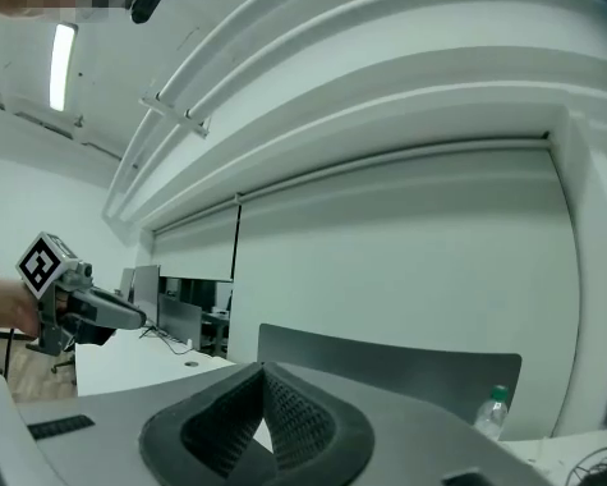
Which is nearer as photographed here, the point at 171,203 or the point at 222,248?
the point at 222,248

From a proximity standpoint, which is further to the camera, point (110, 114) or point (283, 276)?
point (110, 114)

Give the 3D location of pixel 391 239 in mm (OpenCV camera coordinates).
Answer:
(369, -18, 802)

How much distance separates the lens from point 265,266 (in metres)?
1.095

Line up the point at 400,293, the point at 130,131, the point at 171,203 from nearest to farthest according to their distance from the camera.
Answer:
the point at 400,293 → the point at 171,203 → the point at 130,131

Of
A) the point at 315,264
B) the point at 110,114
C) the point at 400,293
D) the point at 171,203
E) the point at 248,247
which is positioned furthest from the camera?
the point at 110,114

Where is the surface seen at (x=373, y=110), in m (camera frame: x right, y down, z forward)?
(0.305, -0.547, 0.736)

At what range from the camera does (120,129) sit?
6.656 ft

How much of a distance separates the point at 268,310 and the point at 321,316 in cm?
31.5

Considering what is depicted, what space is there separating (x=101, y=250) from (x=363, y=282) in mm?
3381

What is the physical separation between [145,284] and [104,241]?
2145 millimetres

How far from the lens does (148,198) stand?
1734 millimetres

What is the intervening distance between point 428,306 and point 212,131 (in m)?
1.611

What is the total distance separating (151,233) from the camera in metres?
2.151

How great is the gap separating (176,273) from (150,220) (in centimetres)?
84.4

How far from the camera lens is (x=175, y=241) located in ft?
5.890

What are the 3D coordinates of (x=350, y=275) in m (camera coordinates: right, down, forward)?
(0.210, 0.140, 0.848)

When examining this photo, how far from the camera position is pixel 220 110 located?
4.043ft

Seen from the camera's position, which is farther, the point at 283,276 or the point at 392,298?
the point at 283,276

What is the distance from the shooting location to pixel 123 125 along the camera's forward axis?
1983 mm

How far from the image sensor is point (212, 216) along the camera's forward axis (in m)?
1.511

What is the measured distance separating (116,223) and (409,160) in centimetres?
363.3

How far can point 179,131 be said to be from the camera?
963mm
